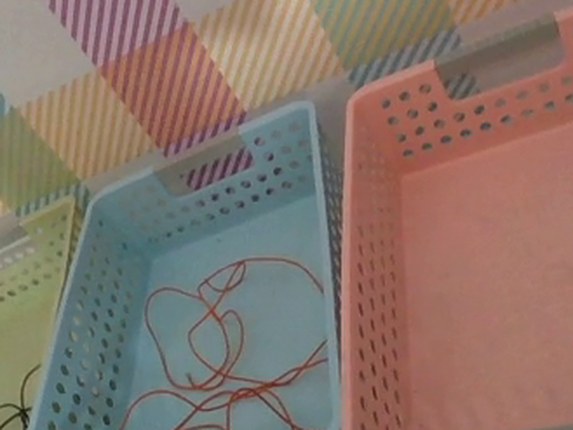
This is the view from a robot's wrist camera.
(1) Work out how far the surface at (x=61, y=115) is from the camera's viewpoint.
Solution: 57.8 centimetres
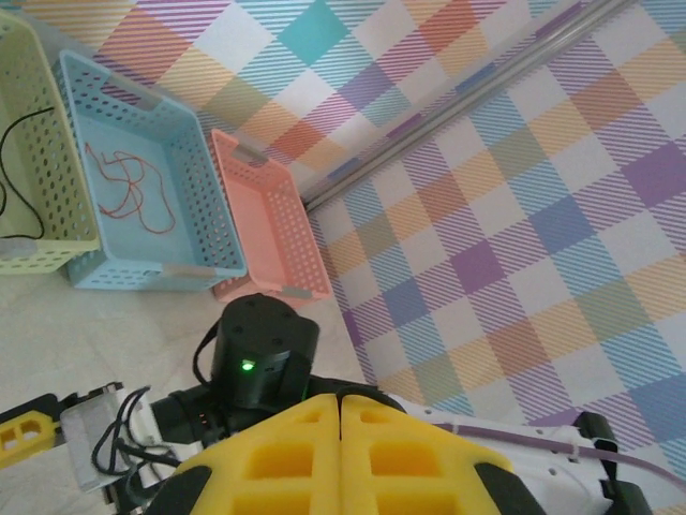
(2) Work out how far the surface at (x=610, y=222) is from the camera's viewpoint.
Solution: 75.4 centimetres
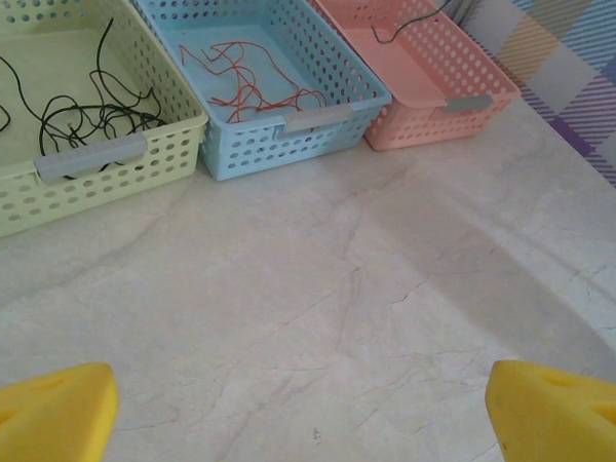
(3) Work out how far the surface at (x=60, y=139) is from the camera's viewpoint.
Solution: 38.9 centimetres
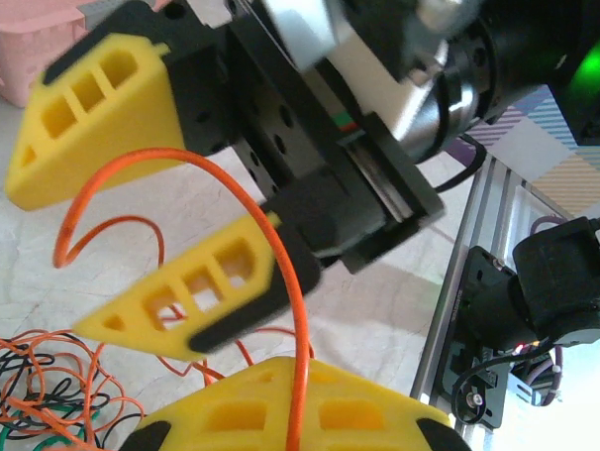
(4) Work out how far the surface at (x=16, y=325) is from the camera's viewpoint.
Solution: 24.4 centimetres
